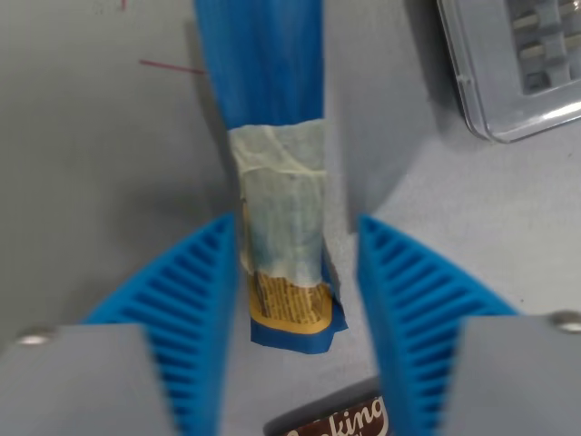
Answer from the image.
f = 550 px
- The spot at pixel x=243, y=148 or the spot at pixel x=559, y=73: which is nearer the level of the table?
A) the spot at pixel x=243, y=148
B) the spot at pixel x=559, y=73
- B
